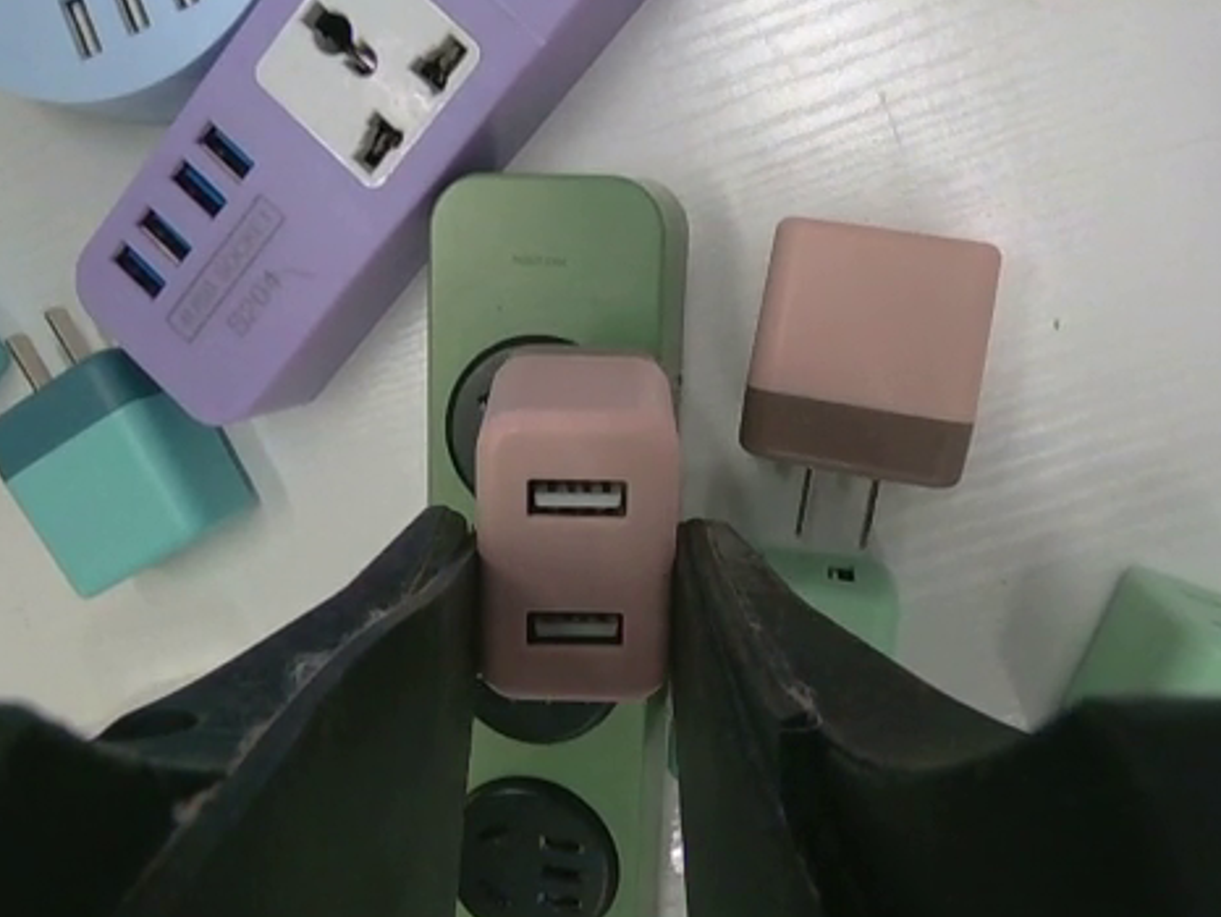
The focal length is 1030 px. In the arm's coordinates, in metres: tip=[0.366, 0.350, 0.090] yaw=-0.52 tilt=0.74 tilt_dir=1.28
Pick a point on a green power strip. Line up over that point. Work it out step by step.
Green power strip: pixel (543, 260)
Where the gripper would land: (575, 531)
Error right in the image ≈ -0.017 m
Error up in the image ≈ 0.038 m
Image right, in the arm's axes = (cos(yaw), sin(yaw)) = (cos(-0.52), sin(-0.52)) = (0.868, -0.497)
Image up, in the arm's axes = (-sin(yaw), cos(yaw)) = (0.497, 0.868)
Move = error right · image right + error up · image up = -0.017 · (0.868, -0.497) + 0.038 · (0.497, 0.868) = (0.004, 0.041) m
Target = tip + move = (0.366, 0.350) + (0.004, 0.041) = (0.370, 0.391) m
Length of the move = √(0.004² + 0.041²) = 0.041 m
Lined up before the move (within 0.02 m)? 0.041 ≥ 0.02, so no
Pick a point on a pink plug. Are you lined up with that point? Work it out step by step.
Pink plug: pixel (580, 449)
Where the gripper would land: (575, 531)
Error right in the image ≈ 0.004 m
Error up in the image ≈ 0.016 m
Image right, in the arm's axes = (cos(yaw), sin(yaw)) = (cos(-0.52), sin(-0.52)) = (0.868, -0.497)
Image up, in the arm's axes = (-sin(yaw), cos(yaw)) = (0.497, 0.868)
Move = error right · image right + error up · image up = 0.004 · (0.868, -0.497) + 0.016 · (0.497, 0.868) = (0.011, 0.012) m
Target = tip + move = (0.366, 0.350) + (0.011, 0.012) = (0.377, 0.362) m
Length of the move = √(0.011² + 0.012²) = 0.016 m
Lined up (within 0.02 m)? 0.016 < 0.02, so yes
